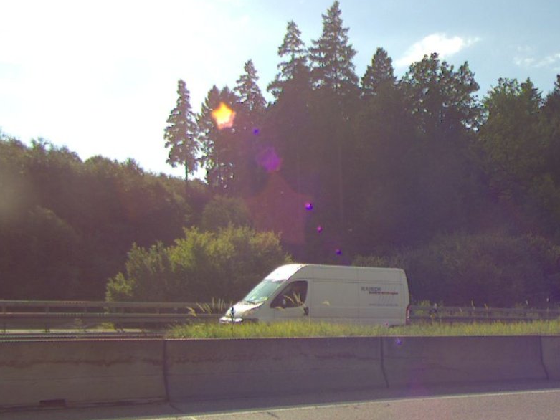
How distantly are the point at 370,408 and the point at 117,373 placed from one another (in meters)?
3.39

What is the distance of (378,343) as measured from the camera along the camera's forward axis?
11316 mm

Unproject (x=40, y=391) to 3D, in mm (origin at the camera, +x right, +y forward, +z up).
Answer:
(-2961, 9076, -2192)

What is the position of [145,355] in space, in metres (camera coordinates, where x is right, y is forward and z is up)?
(-1.82, 9.81, -1.91)

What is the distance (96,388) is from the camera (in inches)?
369

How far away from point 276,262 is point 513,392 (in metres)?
26.0

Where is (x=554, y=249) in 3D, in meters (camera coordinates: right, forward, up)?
(24.05, 59.54, -3.23)

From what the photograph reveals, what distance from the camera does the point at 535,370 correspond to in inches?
487

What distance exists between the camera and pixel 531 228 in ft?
233

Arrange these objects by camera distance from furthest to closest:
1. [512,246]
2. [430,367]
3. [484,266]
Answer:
[512,246]
[484,266]
[430,367]

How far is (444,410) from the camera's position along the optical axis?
881cm

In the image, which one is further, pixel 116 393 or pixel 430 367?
pixel 430 367

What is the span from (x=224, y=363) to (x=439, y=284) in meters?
12.3

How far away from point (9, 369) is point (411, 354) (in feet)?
19.8

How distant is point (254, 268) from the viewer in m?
35.6

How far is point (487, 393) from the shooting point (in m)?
10.4

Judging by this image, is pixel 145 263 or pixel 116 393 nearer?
pixel 116 393

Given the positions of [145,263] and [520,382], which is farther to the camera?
[145,263]

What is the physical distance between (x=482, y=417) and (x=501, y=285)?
4728cm

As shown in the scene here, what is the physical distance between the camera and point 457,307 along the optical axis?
21166 mm

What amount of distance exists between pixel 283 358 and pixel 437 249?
54.2 m

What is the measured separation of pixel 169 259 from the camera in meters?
33.1

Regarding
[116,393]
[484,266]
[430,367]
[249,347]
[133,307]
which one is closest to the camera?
[116,393]
